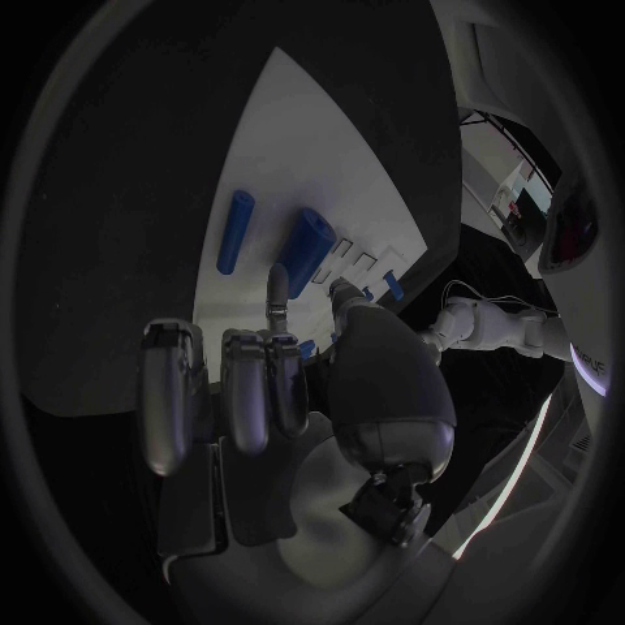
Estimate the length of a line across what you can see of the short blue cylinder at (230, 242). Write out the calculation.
True span ~ 5.1 cm
Opposite edges: (222, 273), (245, 192)
Span in pixels = sqrt((245 - 222)**2 + (273 - 192)**2) = 84 px
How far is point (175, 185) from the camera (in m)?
0.07
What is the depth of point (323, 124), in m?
0.09
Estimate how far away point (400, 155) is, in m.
0.12
